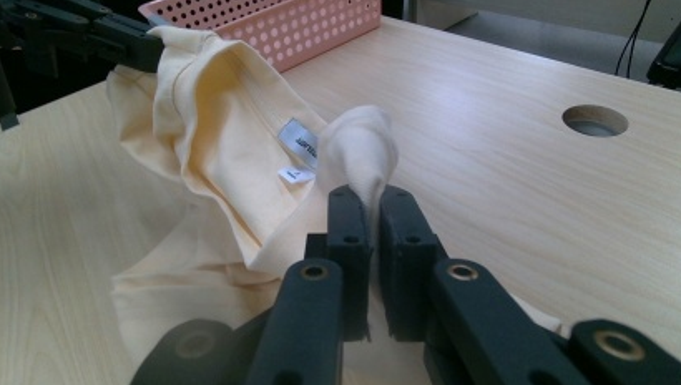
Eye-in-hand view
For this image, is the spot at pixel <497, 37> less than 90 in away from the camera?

yes

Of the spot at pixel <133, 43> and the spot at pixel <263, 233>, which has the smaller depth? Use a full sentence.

Of the spot at pixel <133, 43> and the spot at pixel <263, 233>, the lower depth value goes to the spot at pixel <263, 233>.

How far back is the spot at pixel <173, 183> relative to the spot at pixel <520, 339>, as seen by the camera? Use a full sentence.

The spot at pixel <173, 183> is farther from the camera than the spot at pixel <520, 339> by 11.0 in.

